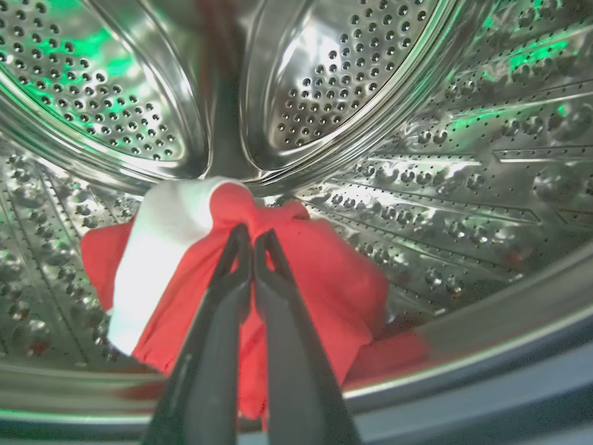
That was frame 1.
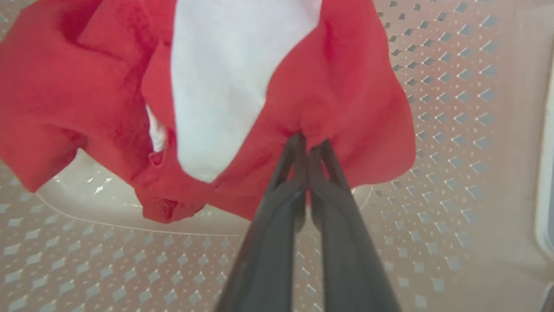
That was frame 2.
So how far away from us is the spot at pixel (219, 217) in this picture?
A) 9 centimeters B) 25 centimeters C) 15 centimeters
B) 25 centimeters
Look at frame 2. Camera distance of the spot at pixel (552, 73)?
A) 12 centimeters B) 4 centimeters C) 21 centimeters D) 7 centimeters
A) 12 centimeters
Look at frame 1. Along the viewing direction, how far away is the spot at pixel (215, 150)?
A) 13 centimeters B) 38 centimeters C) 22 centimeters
B) 38 centimeters
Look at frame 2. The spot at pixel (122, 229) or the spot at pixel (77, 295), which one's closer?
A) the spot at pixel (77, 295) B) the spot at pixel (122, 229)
A) the spot at pixel (77, 295)
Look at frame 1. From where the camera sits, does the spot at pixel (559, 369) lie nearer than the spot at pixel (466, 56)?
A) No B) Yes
B) Yes
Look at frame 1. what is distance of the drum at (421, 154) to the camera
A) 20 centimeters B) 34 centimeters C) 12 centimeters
B) 34 centimeters
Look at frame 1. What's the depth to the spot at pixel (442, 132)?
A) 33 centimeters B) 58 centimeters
A) 33 centimeters
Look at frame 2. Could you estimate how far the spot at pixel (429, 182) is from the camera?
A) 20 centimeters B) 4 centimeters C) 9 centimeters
A) 20 centimeters
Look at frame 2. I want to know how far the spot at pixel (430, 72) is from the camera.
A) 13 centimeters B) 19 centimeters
B) 19 centimeters
